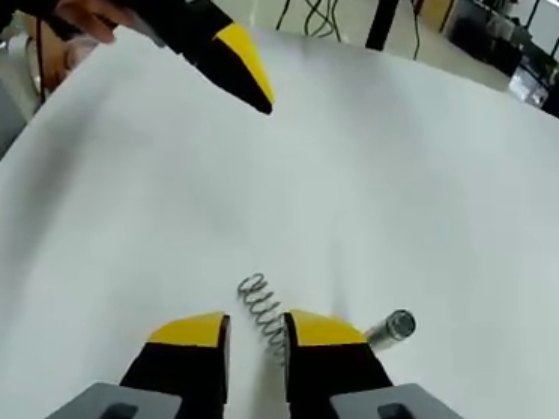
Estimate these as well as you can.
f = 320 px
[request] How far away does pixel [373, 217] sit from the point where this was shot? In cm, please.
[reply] About 21.1 centimeters from the camera.
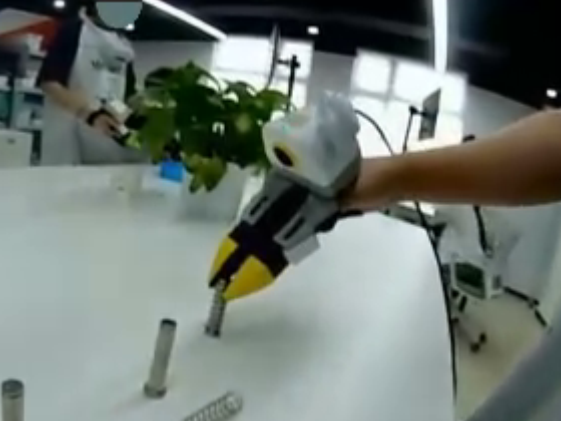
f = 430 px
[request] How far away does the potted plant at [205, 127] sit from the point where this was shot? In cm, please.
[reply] About 84.8 centimeters from the camera.
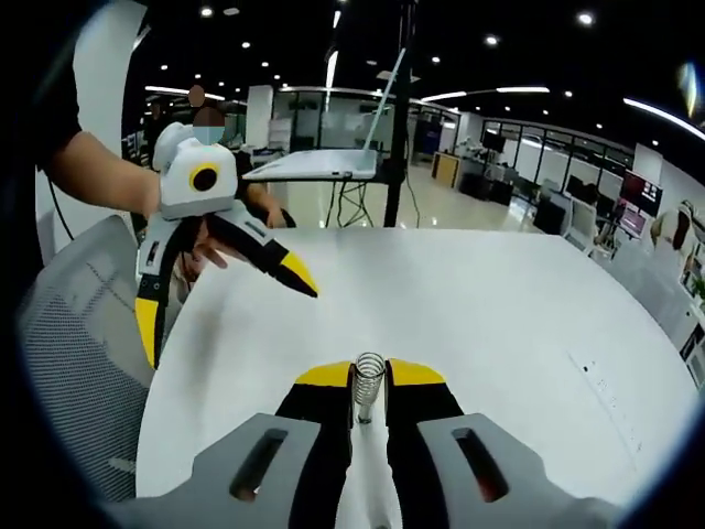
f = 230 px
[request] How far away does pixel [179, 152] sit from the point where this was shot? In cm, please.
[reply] About 13.1 centimeters from the camera.
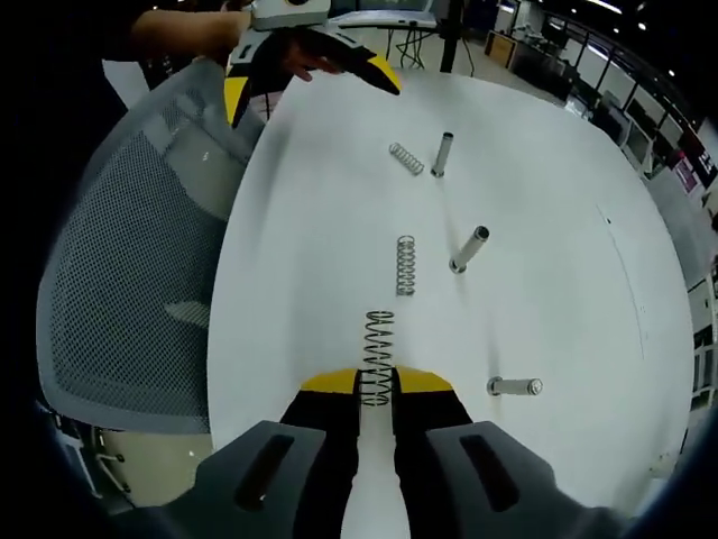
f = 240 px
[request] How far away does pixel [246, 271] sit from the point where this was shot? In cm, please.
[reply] About 20.4 centimeters from the camera.
